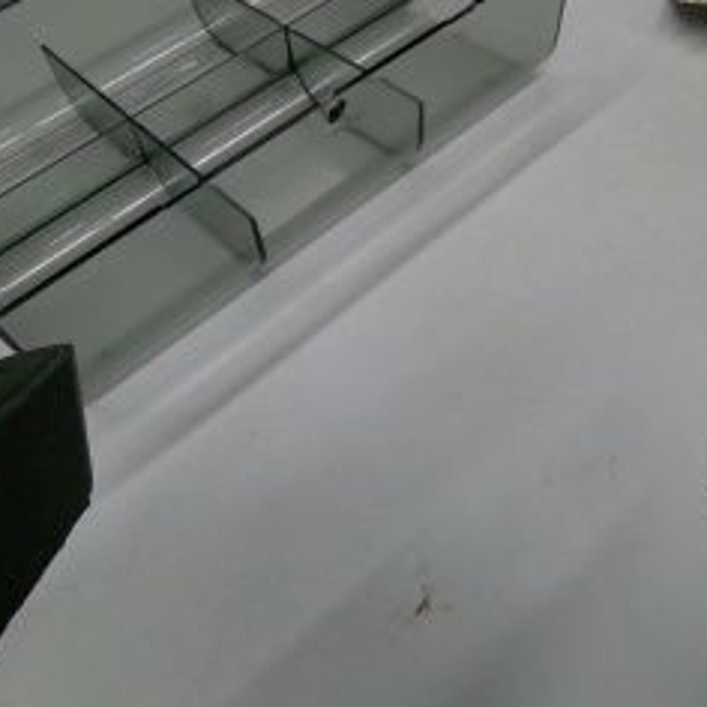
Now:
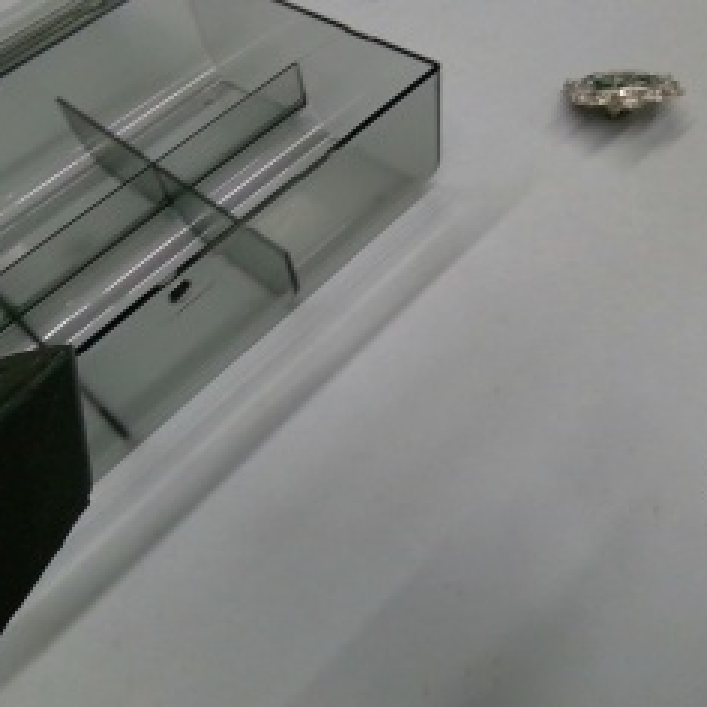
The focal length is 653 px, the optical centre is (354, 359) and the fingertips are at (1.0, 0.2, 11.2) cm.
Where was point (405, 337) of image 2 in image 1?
[519, 197]
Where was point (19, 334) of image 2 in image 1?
[146, 178]
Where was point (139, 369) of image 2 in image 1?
[287, 190]
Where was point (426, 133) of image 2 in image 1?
[550, 9]
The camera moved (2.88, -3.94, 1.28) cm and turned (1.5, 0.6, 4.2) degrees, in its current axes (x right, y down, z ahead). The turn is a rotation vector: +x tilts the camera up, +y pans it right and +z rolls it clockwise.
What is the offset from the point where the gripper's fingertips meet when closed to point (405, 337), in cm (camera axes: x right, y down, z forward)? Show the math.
Match in image 1: (519, 197)
Lens distortion: small
With the camera's turn undone = (519, 197) rotated by (-1.5, -0.6, -4.2) degrees = (499, 204)
Parallax in y = 204 - 337 = -133 px
Pixels from centre = 204 - 359 = -155 px
Depth = (focal length * move down - pixels from centre * move ahead) / parallax = (653 * (-3.94) - (-155) * 1.28) / (-133) = (-2572.82 - (-198.4)) / (-133) = -2374.42 / (-133) = 17.9 cm
Right of the camera = (x - centre x) * depth / focal length = (405 - 354) * 17.9 / 653 = 1.4 cm
Down from the camera = (y - centre y) * depth / focal length = (337 - 359) * 17.9 / 653 = -0.6 cm
From the fingertips = (right, down, depth) - fingertips = (1.4, -0.6, 17.9) - (1.0, 0.2, 11.2) = (0.4, -0.8, 6.7) cm
Between the fingers? no
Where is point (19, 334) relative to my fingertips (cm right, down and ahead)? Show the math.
Match in image 1: (146, 178)
Lens distortion: small
With the camera's turn undone = (146, 178) rotated by (-1.5, -0.6, -4.2) degrees = (128, 212)
Parallax in y = 212 - 334 = -122 px
Pixels from centre = 212 - 359 = -147 px
Depth = (focal length * move down - pixels from centre * move ahead) / parallax = (653 * (-3.94) - (-147) * 1.28) / (-122) = (-2572.82 - (-188.16)) / (-122) = -2384.66 / (-122) = 19.5 cm
Right of the camera = (x - centre x) * depth / focal length = (19 - 354) * 19.5 / 653 = -10.0 cm
Down from the camera = (y - centre y) * depth / focal length = (334 - 359) * 19.5 / 653 = -0.7 cm
From the fingertips = (right, down, depth) - fingertips = (-10.0, -0.7, 19.5) - (1.0, 0.2, 11.2) = (-11.0, -0.9, 8.3) cm
Between the fingers? no
